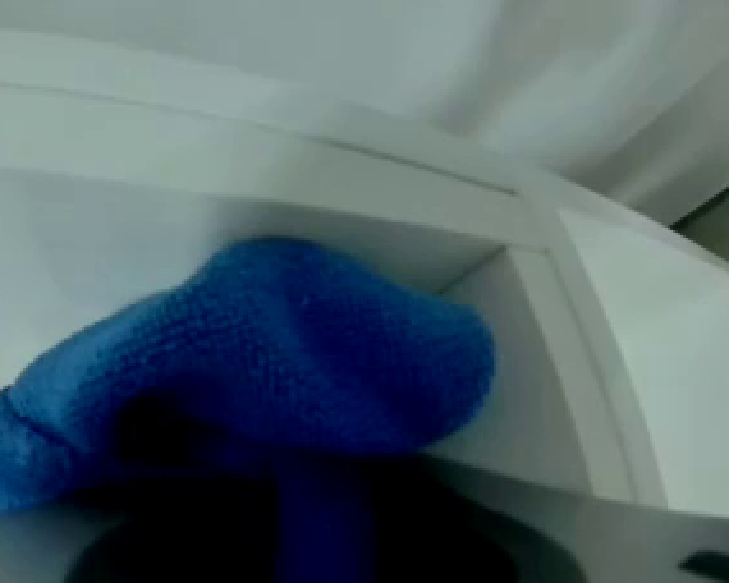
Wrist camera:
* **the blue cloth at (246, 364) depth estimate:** 0.073 m
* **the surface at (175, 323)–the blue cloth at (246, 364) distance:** 0.017 m
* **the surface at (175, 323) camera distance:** 0.072 m
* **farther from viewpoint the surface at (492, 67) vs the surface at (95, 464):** the surface at (492, 67)
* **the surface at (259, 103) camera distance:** 0.061 m
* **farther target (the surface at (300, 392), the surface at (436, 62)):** the surface at (436, 62)
